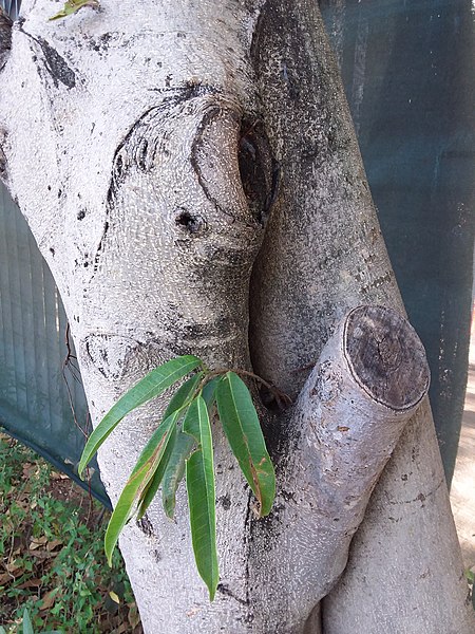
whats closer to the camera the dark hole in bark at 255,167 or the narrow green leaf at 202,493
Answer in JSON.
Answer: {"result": "narrow green leaf"}
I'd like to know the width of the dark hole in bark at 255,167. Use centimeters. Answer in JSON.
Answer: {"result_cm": 3.7}
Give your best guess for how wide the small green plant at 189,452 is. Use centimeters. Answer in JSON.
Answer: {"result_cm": 18.9}
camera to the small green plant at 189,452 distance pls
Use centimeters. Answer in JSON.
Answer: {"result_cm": 92.5}
